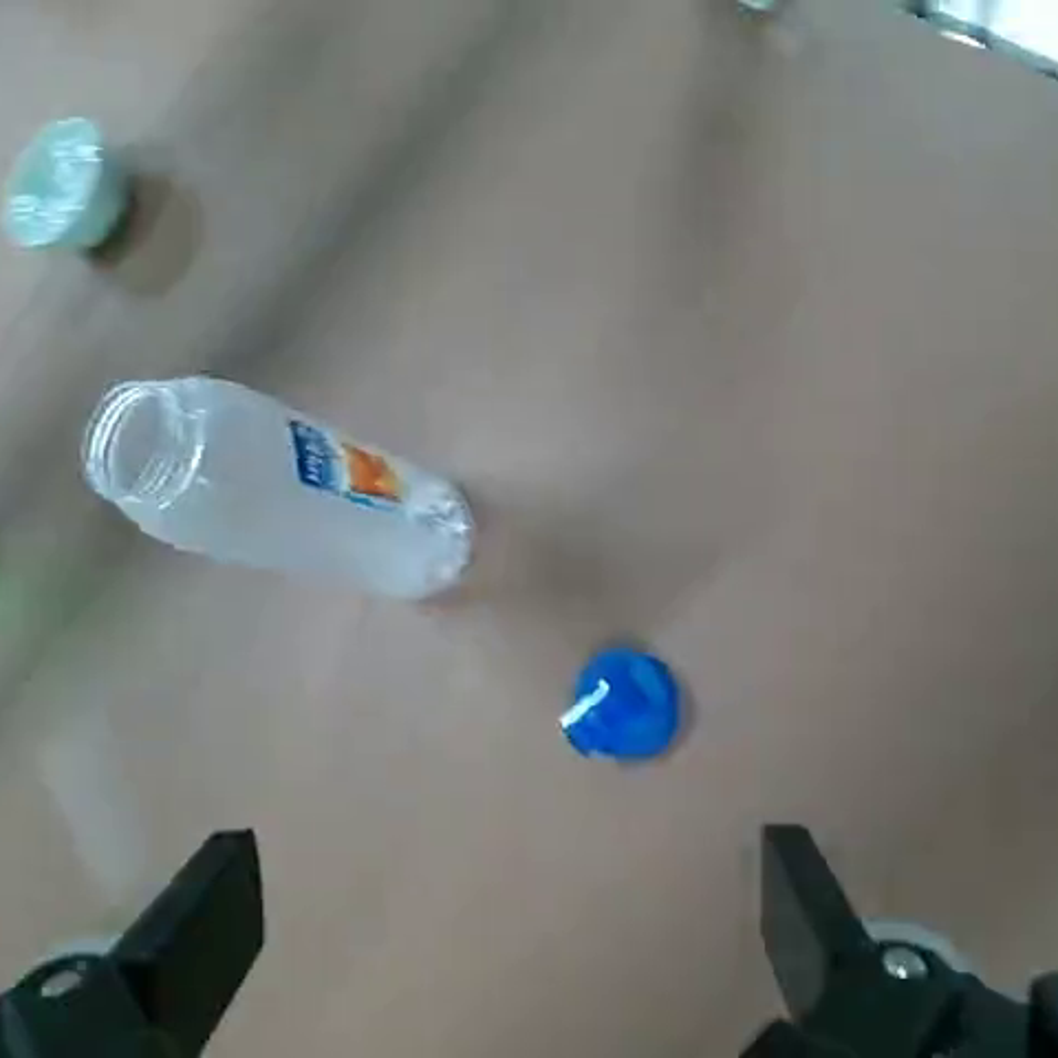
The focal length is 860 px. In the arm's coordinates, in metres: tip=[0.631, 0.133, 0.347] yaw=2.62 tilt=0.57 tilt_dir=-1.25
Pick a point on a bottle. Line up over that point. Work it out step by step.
Bottle: at (221, 472)
Spot straight below the gripper: (825, 776)
Offset right in the image ≈ -0.231 m
Offset up in the image ≈ 0.141 m
Image right, in the arm's axes = (cos(yaw), sin(yaw)) = (cos(2.62), sin(2.62)) = (-0.867, 0.498)
Image up, in the arm's axes = (-sin(yaw), cos(yaw)) = (-0.498, -0.867)
Move = offset right · image right + offset up · image up = -0.231 · (-0.867, 0.498) + 0.141 · (-0.498, -0.867) = (0.130, -0.237) m
New position = tip + move = (0.631, 0.133) + (0.130, -0.237) = (0.761, -0.104) m
Length of the move = √(0.130² + (-0.237)²) = 0.270 m
Lined up before the move (within 0.02 m)? 0.270 ≥ 0.02, so no
